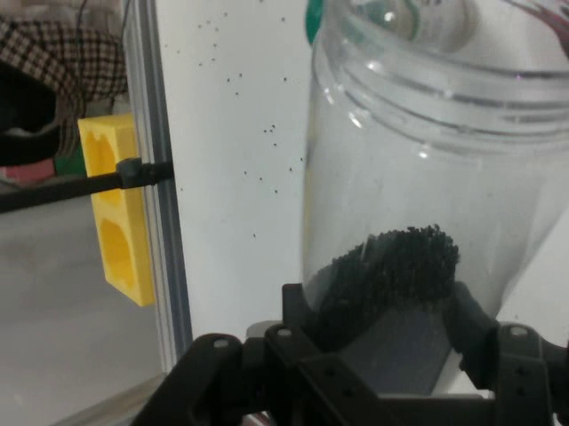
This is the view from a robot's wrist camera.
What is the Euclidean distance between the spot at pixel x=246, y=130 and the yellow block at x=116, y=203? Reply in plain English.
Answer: Around 16.6 inches, point to point.
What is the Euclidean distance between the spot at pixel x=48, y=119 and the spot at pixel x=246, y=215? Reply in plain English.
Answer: Around 30.9 inches, point to point.
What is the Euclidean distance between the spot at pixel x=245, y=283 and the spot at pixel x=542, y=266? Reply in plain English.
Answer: Around 13.3 inches, point to point.
